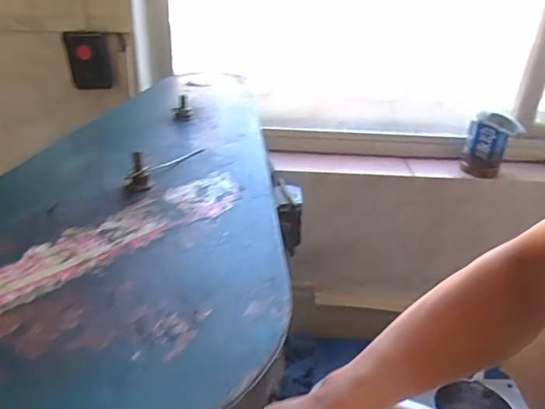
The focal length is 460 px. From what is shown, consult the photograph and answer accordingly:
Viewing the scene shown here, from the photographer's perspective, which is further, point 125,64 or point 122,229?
point 125,64

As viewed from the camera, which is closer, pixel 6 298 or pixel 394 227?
pixel 6 298

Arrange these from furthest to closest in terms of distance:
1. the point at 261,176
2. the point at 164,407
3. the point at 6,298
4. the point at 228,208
the point at 261,176
the point at 228,208
the point at 6,298
the point at 164,407

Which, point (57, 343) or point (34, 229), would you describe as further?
point (34, 229)

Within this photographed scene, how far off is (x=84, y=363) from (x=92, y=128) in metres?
0.340

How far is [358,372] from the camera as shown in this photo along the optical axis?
1.389 ft

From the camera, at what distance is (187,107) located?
2.024ft

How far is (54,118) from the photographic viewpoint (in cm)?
100.2

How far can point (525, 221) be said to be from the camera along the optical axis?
43.40 inches

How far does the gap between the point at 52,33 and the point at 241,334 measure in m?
0.830

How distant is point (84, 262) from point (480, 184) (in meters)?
0.966

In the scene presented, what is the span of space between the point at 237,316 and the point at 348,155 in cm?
79.8

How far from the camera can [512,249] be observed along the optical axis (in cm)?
41.4

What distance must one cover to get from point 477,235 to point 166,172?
89.6 cm

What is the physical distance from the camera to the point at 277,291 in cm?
34.3

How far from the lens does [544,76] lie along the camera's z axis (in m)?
1.047

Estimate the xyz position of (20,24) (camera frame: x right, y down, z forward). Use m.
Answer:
(-0.477, -0.340, 0.878)

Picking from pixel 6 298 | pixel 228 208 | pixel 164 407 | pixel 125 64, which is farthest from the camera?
pixel 125 64

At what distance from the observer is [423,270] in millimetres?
1152

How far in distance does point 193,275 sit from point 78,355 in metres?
0.102

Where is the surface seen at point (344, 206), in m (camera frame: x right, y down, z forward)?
(0.166, 0.004, 1.071)

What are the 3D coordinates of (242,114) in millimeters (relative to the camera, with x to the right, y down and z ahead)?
(-42, -127, 658)

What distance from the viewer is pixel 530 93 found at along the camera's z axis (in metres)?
1.060
